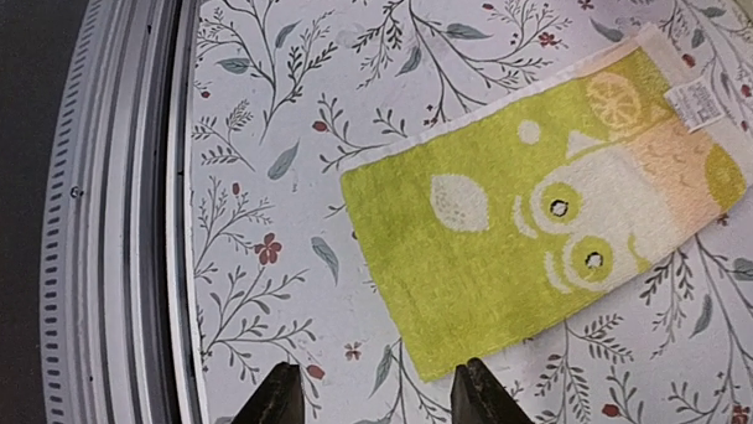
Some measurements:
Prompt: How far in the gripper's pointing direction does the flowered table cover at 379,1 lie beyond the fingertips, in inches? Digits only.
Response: 10.5

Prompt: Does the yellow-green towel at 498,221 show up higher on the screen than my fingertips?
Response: yes

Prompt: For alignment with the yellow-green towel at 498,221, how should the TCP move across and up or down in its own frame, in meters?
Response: right by 0.067; down by 0.034

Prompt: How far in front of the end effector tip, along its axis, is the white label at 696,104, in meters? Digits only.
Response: 0.140

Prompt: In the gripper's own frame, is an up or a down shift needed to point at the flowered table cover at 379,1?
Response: up

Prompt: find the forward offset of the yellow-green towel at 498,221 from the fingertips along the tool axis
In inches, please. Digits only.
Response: 4.8

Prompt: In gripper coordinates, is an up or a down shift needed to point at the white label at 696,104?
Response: up

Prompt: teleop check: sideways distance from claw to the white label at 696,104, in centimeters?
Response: right by 20.0

